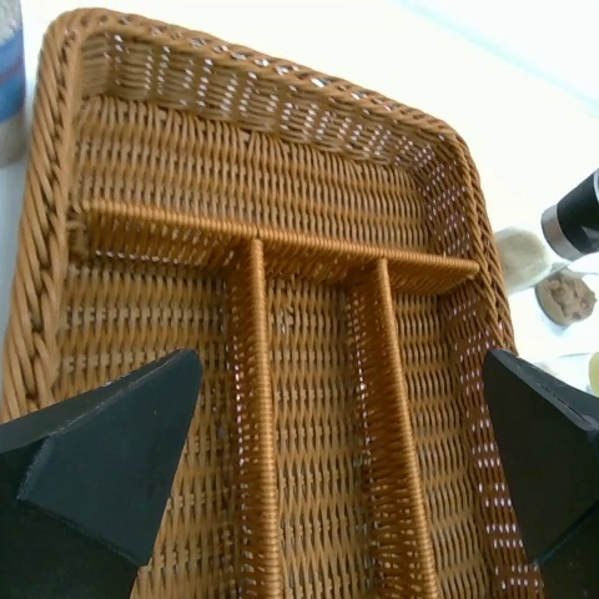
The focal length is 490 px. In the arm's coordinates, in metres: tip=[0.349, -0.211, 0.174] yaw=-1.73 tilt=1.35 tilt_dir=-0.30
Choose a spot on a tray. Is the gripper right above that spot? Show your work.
Tray: pixel (235, 205)
Where the gripper would land: (201, 433)
Offset right in the picture ≈ 0.001 m
Offset up in the picture ≈ 0.148 m
Picture right, in the arm's axes = (cos(yaw), sin(yaw)) = (cos(-1.73), sin(-1.73)) = (-0.159, -0.987)
Picture up, in the arm's axes = (-sin(yaw), cos(yaw)) = (0.987, -0.159)
Move = offset right × picture right + offset up × picture up = 0.001 × (-0.159, -0.987) + 0.148 × (0.987, -0.159) = (0.146, -0.025) m
Target = tip + move = (0.349, -0.211) + (0.146, -0.025) = (0.495, -0.236) m
Length of the move = √(0.146² + (-0.025)²) = 0.148 m
Lined up (within 0.02 m)? 0.148 ≥ 0.02, so no
